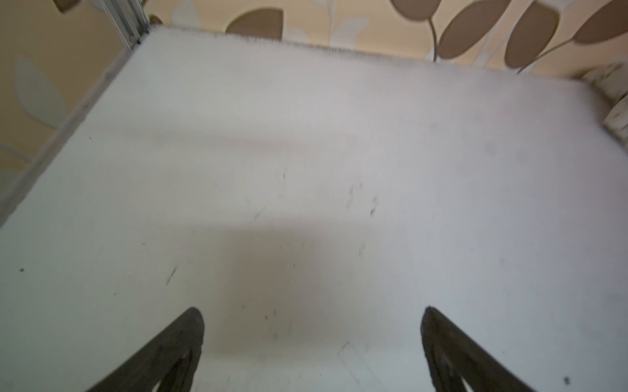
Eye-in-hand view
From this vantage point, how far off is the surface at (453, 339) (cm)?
about 7.5 centimetres

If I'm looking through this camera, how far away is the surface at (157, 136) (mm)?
about 236 millimetres

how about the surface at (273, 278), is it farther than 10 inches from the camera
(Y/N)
N

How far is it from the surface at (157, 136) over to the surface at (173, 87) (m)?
about 0.077 metres

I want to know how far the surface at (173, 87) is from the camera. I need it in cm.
about 27.5 centimetres

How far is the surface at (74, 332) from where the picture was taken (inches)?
about 5.9 inches

